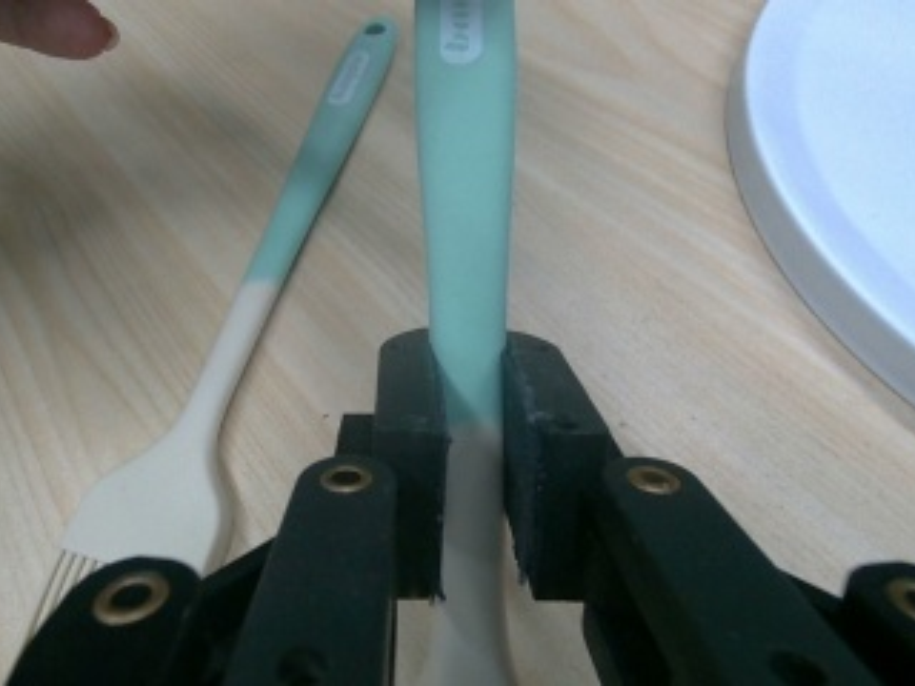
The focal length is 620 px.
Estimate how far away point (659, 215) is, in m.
0.154
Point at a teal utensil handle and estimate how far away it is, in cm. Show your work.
Position in the image: (364, 64)
Edge pixels: (303, 142), (345, 162)
Apparent size = √((345 - 303)² + (162 - 142)²) = 47 px
Actual size ≈ 1.3 cm
Distance = focal length · actual size / apparent size = 620 · 1.3 / 47 = 17.1 cm
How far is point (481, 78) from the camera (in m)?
0.083
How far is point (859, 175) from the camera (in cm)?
14.1
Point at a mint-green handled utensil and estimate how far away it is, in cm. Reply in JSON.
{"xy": [152, 513], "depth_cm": 12.3}
